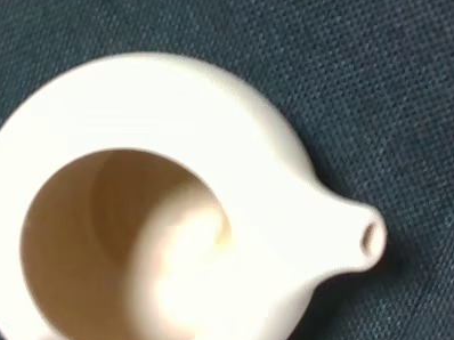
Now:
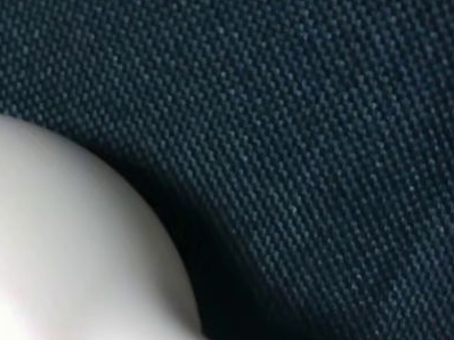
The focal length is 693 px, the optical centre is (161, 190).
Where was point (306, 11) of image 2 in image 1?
[399, 9]
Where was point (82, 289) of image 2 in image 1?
[271, 154]
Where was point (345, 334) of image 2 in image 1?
[412, 246]
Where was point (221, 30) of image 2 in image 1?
[339, 18]
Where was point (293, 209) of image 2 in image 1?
[380, 150]
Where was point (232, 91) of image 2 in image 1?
[342, 62]
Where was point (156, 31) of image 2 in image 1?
[292, 17]
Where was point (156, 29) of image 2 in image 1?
[292, 16]
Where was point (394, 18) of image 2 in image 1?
out of view
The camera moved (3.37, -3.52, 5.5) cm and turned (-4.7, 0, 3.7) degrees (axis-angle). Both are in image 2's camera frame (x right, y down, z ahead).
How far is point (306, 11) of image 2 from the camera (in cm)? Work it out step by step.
Same point in image 1: (399, 9)
Lens distortion: small
Corrected for the turn = (399, 9) rotated by (4.7, 0, -3.7) degrees = (391, -69)
Parallax in x = 391 - 306 = 85 px
Pixels from centre = 391 - 161 = 230 px
Depth = (focal length * move right - pixels from centre * move ahead) / parallax = (693 * 3.37 - 230 * 5.5) / 85 = (2335.41 - 1265) / 85 = 1070.41 / 85 = 12.6 cm
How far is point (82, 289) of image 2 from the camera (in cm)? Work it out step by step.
Same point in image 1: (271, 154)
Lens distortion: small
Corrected for the turn = (271, 154) rotated by (4.7, 0, -3.7) degrees = (267, 90)
Parallax in y = 90 - 289 = -199 px
Pixels from centre = 90 - 190 = -100 px
Depth = (focal length * move down - pixels from centre * move ahead) / parallax = (693 * (-3.52) - (-100) * 5.5) / (-199) = (-2439.36 - (-550)) / (-199) = -1889.36 / (-199) = 9.5 cm
